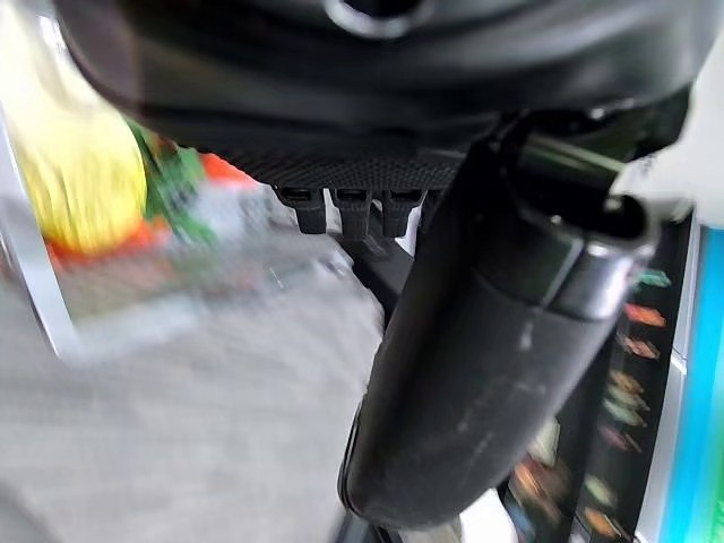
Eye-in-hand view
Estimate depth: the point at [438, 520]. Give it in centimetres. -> About 9.5 centimetres
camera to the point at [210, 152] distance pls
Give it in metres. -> About 0.067 metres
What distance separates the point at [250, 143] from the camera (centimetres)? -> About 6.1 centimetres
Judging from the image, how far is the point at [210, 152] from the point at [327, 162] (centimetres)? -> About 2.5 centimetres
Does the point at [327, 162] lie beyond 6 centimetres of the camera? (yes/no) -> Yes
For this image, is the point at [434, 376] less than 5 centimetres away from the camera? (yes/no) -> No
